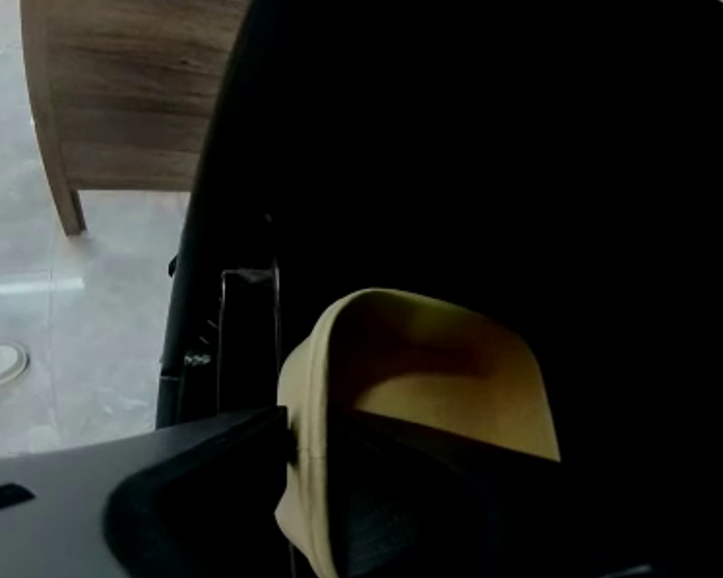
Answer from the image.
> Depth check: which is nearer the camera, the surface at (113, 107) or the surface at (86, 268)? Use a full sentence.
Comparing the surface at (113, 107) and the surface at (86, 268), the smaller distance from the camera belongs to the surface at (113, 107).
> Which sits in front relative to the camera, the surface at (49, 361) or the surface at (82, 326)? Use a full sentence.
Of the two, the surface at (49, 361) and the surface at (82, 326), the one nearest the camera is the surface at (49, 361).
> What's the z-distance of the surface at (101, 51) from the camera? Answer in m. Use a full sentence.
The estimated depth of the surface at (101, 51) from the camera is 0.273 metres.
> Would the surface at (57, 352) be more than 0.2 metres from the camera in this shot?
Yes
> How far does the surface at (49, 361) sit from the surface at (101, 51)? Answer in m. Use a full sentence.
From the surface at (101, 51) to the surface at (49, 361) it is 0.701 metres.
